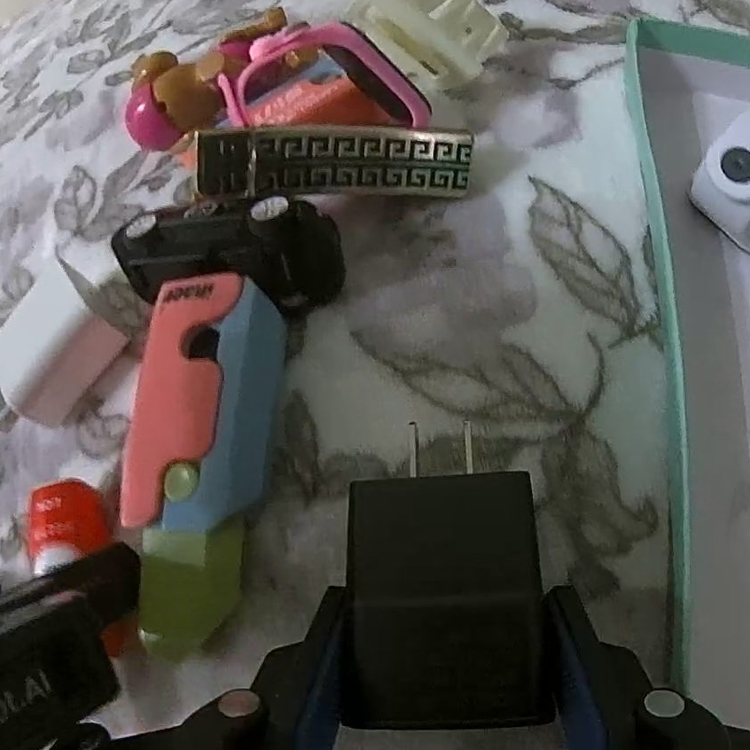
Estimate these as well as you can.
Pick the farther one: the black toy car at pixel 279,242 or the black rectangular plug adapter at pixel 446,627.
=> Of the black toy car at pixel 279,242 and the black rectangular plug adapter at pixel 446,627, the more distant from the viewpoint is the black toy car.
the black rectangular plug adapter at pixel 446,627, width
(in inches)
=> Edge to edge, the black rectangular plug adapter at pixel 446,627 spans 1.4 inches.
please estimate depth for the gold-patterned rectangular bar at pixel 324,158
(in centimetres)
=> Measured from the camera, the gold-patterned rectangular bar at pixel 324,158 is 12.8 centimetres away.
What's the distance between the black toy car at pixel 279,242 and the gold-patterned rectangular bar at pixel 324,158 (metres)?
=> The vector from the black toy car at pixel 279,242 to the gold-patterned rectangular bar at pixel 324,158 has a length of 0.027 metres.
